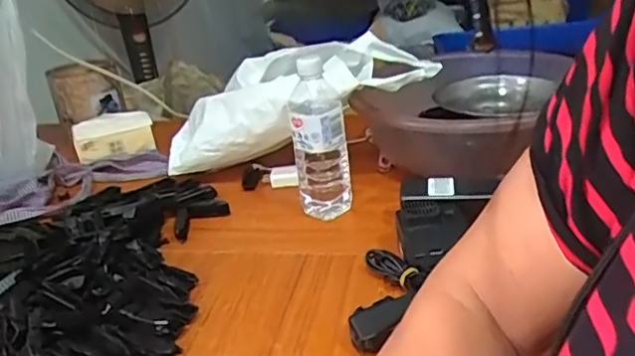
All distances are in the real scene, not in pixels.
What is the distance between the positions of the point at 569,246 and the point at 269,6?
222.2 centimetres

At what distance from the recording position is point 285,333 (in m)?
0.549

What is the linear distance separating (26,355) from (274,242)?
0.302m

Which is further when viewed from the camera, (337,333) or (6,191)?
(6,191)

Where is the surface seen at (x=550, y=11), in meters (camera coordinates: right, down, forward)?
(0.891, -0.637, 2.153)

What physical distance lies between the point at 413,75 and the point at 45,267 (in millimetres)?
495

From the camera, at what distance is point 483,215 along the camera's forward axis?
34.7 centimetres

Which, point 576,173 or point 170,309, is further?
point 170,309

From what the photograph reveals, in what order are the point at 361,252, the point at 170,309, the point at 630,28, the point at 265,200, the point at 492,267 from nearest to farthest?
the point at 630,28
the point at 492,267
the point at 170,309
the point at 361,252
the point at 265,200

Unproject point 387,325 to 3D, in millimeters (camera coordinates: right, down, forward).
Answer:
(62, 131, 501)

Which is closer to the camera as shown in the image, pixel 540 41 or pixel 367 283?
pixel 367 283

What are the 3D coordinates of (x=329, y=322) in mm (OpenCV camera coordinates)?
(12, 143, 558)

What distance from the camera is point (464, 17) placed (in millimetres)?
2297

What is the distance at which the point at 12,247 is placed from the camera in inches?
27.81

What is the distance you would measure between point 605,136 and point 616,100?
0.052ft

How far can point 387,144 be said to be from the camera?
86.4cm

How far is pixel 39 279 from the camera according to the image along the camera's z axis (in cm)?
62.0

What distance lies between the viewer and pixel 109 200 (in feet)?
2.543

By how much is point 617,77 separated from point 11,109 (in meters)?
0.866

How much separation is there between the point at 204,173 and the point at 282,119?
0.579 feet

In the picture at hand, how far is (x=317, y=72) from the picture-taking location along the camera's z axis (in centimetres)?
66.9

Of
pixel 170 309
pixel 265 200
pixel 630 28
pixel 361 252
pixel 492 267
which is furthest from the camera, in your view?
pixel 265 200

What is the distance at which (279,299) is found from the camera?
23.60 inches
